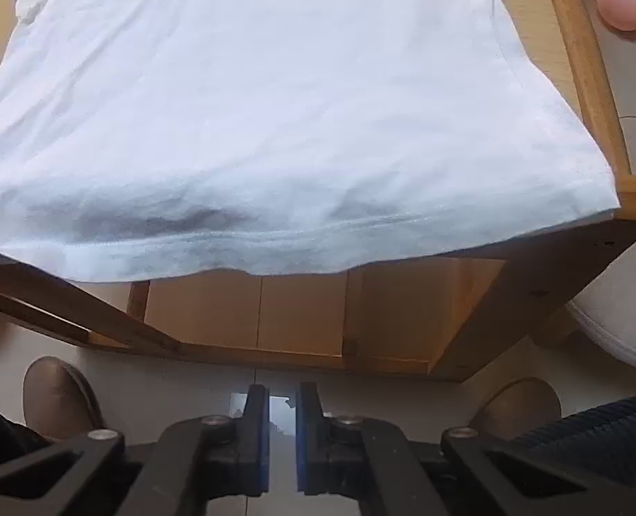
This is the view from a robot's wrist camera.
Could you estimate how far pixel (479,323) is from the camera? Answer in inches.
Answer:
12.1 in
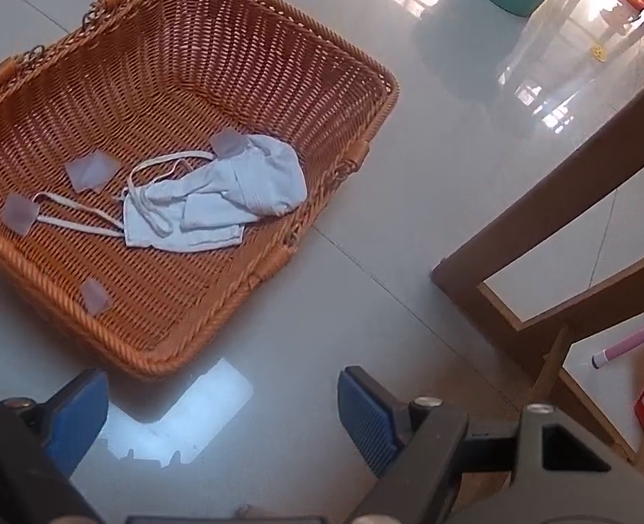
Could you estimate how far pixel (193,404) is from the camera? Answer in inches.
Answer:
21.3 in
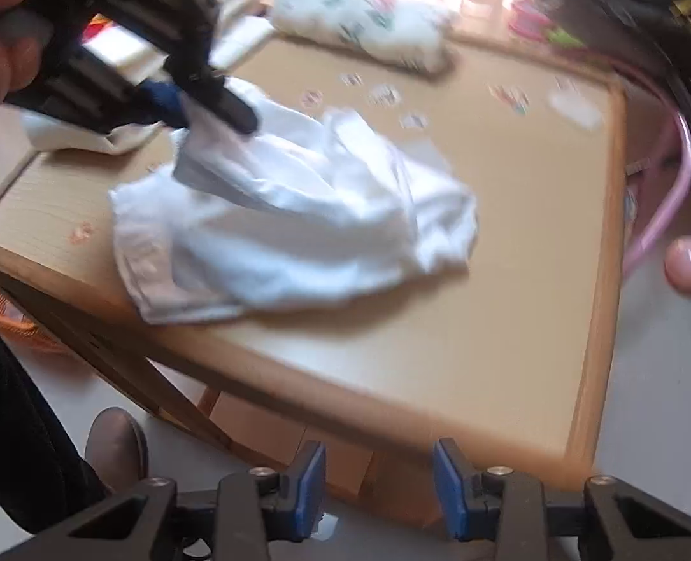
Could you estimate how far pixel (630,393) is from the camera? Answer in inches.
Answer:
25.4 in
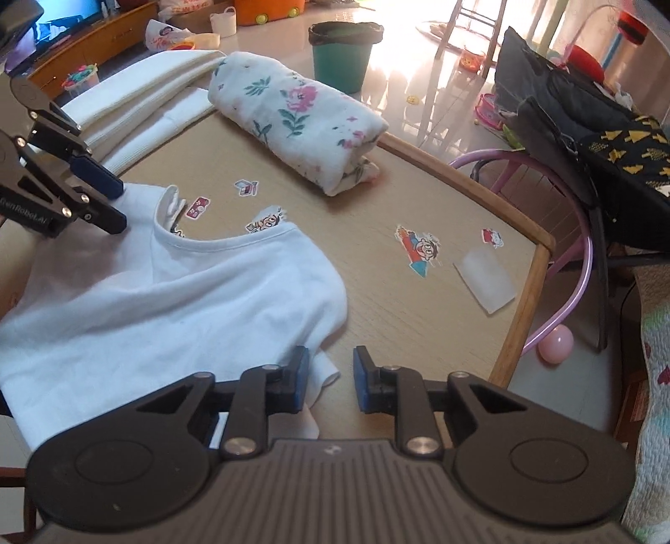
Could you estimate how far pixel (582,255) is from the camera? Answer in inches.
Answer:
17.7 in
